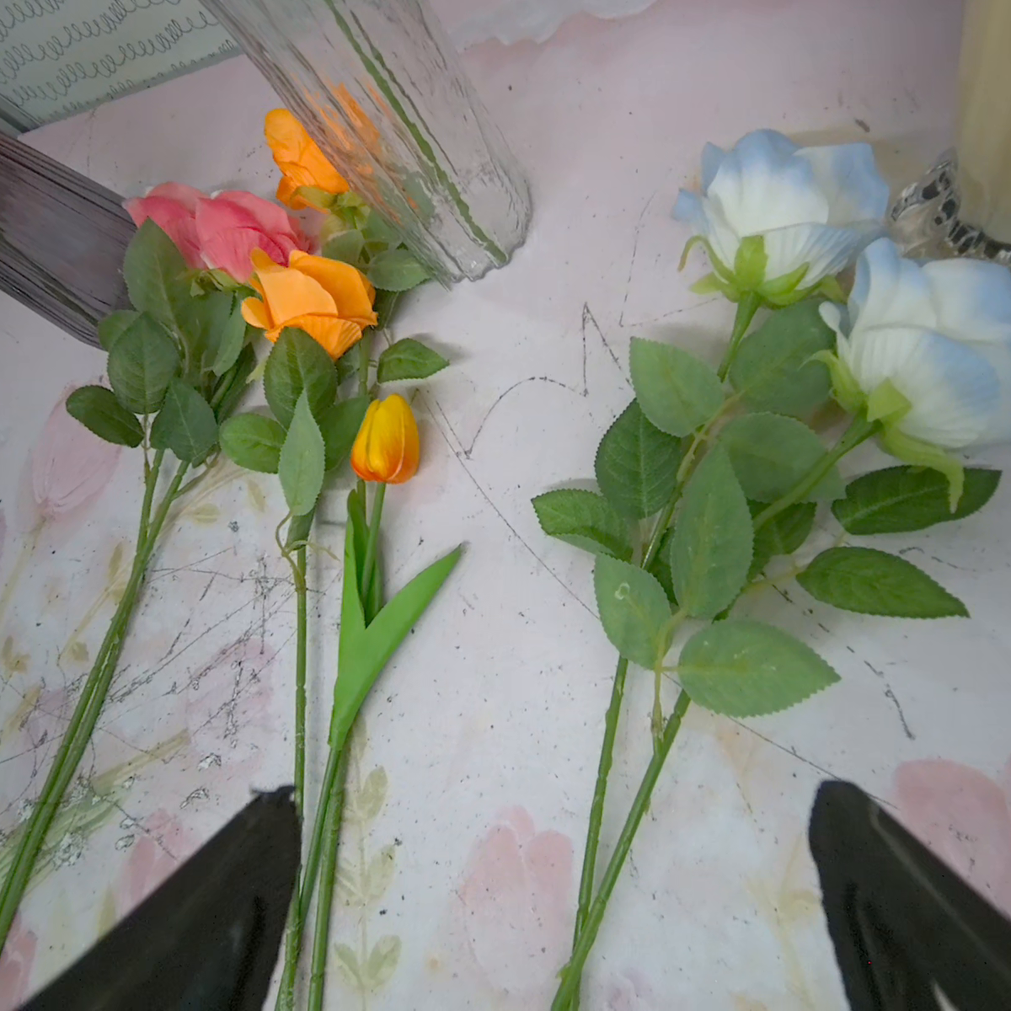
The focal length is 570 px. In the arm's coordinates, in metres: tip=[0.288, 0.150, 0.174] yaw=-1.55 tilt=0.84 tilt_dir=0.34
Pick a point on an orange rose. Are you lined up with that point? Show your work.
Orange rose: at (318, 296)
Going straight down, the gripper lands at: (672, 750)
Offset right in the picture ≈ -0.173 m
Offset up in the picture ≈ 0.210 m
Picture right, in the arm's axes = (cos(yaw), sin(yaw)) = (cos(-1.55), sin(-1.55)) = (0.021, -1.000)
Picture up, in the arm's axes = (-sin(yaw), cos(yaw)) = (1.000, 0.021)
Move = offset right × picture right + offset up × picture up = -0.173 × (0.021, -1.000) + 0.210 × (1.000, 0.021) = (0.206, 0.177) m
Target = tip + move = (0.288, 0.150) + (0.206, 0.177) = (0.494, 0.327) m
Length of the move = √(0.206² + 0.177²) = 0.272 m
Lined up (within 0.02 m)? 0.272 ≥ 0.02, so no
